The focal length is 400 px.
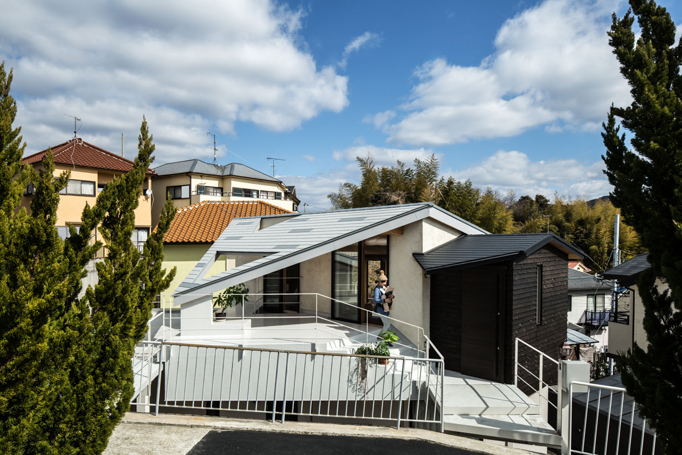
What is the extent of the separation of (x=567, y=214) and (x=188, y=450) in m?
42.6

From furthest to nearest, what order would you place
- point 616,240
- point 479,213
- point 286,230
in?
point 479,213 > point 616,240 > point 286,230

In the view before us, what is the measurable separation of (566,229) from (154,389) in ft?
130

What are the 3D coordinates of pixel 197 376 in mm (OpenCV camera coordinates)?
(-3097, 3210, 8625)

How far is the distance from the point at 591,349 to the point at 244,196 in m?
28.7

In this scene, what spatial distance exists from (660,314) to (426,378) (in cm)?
497

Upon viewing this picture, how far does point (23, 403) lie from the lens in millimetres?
3420

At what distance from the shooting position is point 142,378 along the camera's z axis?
7801mm

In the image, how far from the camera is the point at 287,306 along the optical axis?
1355cm

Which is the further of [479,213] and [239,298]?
[479,213]

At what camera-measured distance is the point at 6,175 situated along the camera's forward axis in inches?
145

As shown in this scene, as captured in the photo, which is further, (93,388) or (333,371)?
(333,371)

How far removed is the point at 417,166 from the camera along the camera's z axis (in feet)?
113

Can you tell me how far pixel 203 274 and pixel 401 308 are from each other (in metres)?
5.41

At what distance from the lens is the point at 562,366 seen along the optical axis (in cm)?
652

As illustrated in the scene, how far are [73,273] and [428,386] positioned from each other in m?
5.69

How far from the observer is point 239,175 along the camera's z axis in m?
36.3

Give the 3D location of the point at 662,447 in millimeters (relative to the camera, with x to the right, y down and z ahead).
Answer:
(3468, 2375, 4309)

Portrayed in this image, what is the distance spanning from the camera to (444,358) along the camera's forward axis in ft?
31.9

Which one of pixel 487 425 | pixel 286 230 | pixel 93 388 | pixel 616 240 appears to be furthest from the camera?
pixel 616 240

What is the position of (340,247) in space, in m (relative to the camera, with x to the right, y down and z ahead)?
(-0.02, 0.51, 9.99)

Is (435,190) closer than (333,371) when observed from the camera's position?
No

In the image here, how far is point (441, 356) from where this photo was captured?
679 cm
